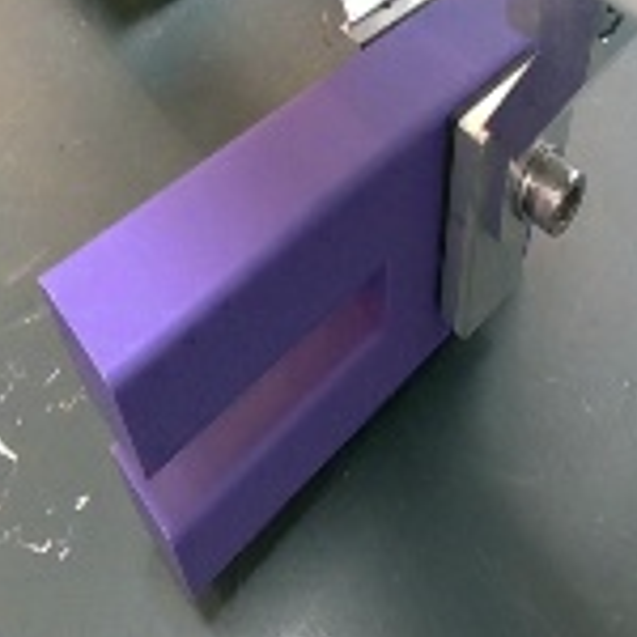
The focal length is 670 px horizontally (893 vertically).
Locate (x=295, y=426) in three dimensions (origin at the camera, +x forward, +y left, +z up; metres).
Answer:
(0.132, 0.004, -0.016)

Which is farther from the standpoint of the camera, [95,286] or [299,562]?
[299,562]

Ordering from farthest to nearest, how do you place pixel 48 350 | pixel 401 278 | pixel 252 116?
pixel 252 116 → pixel 48 350 → pixel 401 278

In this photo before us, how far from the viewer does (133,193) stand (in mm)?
189

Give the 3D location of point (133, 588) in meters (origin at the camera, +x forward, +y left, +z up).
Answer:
(0.139, 0.038, -0.042)

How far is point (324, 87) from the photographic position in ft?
0.400

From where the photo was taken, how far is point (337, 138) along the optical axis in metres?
0.115

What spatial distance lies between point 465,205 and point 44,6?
166 millimetres

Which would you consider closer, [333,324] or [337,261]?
[337,261]

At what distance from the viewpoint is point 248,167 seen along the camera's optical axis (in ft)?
0.365

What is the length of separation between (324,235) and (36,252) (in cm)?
10.4

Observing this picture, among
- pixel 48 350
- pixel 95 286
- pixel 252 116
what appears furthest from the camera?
pixel 252 116

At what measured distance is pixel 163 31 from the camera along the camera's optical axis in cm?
21.9

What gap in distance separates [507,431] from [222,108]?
0.361 ft

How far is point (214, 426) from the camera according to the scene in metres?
0.129

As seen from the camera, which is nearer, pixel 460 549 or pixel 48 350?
pixel 460 549

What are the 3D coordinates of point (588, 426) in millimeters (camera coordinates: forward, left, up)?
(144, -61, -18)

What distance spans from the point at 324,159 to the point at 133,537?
0.247 ft

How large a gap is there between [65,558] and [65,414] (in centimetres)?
2.7

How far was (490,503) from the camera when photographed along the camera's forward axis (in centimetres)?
13.9

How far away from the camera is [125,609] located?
13.7 centimetres

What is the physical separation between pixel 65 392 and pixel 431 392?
8.6 cm

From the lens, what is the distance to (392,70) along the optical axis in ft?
0.407
